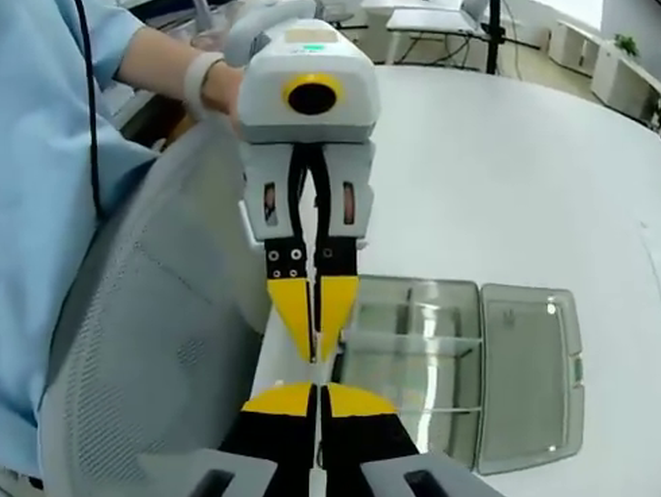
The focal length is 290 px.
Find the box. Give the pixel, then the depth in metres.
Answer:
(426, 363), 0.231 metres

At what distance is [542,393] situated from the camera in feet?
0.56

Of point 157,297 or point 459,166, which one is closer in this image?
point 157,297

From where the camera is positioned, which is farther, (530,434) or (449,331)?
(449,331)

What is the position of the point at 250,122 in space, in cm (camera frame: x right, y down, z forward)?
(-4.2, -6.7, 13.5)

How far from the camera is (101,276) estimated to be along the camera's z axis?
17.9 centimetres

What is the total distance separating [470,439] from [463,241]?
20.9 centimetres

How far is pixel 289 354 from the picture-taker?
0.839ft

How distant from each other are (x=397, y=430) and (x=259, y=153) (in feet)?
0.50

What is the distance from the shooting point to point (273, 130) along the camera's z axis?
143mm

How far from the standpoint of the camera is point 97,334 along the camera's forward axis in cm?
16.5

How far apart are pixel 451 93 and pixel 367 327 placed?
512 mm

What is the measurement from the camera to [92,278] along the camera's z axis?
0.561 ft

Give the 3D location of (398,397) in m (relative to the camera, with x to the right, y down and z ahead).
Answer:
(0.060, 0.128, 0.218)

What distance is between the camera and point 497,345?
0.20 meters

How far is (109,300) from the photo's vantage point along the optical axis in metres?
0.18

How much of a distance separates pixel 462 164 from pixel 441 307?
0.23 m
